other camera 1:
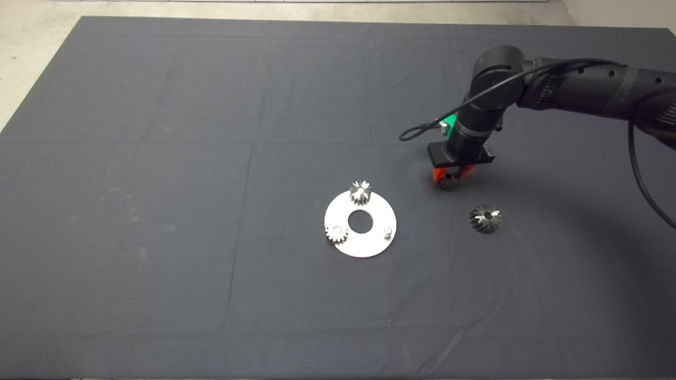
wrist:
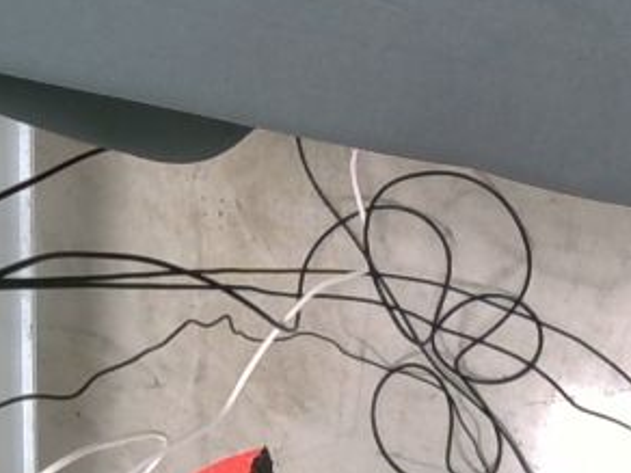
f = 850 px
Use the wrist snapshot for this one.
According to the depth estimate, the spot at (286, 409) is 1.4 metres from the camera.
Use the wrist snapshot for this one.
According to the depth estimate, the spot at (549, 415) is 1.2 metres from the camera.
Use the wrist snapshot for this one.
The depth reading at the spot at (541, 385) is 1.2 metres.
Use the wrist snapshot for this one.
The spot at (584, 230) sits 1.1 metres from the camera.
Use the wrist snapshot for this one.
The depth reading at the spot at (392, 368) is 1.3 metres.
